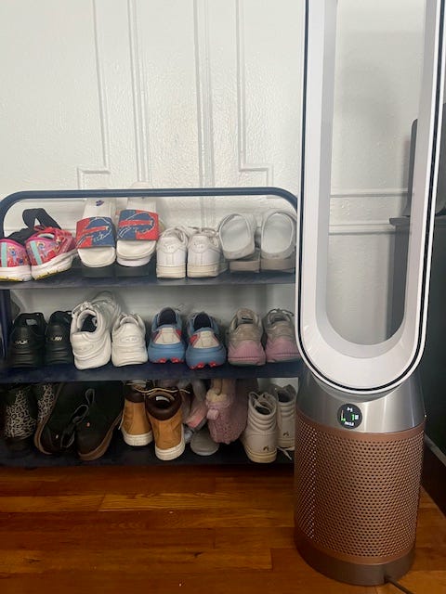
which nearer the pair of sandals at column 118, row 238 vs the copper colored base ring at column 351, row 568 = the copper colored base ring
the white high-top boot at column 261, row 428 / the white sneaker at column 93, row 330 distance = 0.50m
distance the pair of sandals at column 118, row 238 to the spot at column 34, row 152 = 0.44m
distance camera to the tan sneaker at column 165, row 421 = 1.79m
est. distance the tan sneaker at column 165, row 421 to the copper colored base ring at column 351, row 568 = 0.58m
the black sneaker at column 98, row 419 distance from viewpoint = 1.85m
